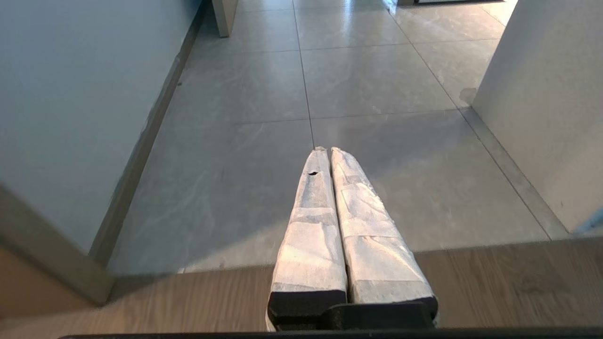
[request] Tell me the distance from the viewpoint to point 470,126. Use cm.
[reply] I'd say 116 centimeters.
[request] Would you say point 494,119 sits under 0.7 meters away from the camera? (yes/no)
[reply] No
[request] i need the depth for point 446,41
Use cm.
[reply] The depth is 165 centimeters.
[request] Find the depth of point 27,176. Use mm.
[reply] It's 602 millimeters away.
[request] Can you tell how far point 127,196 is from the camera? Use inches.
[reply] 37 inches.
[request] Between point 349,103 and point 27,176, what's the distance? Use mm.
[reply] About 1047 millimeters apart.
